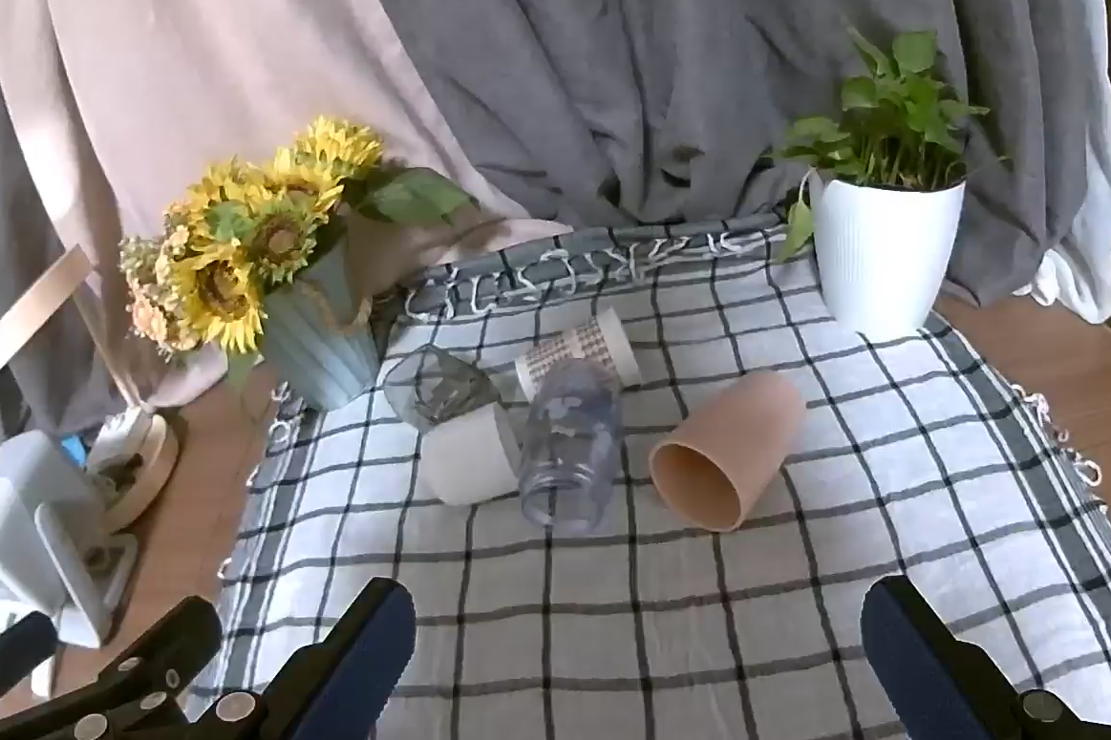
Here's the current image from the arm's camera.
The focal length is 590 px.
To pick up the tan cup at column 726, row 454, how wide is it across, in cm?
6.8 cm

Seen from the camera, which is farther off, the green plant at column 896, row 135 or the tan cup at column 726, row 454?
The green plant

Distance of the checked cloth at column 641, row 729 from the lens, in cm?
30.1 cm

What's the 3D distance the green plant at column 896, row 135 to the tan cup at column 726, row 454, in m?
0.311 m

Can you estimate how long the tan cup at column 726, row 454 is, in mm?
119 mm

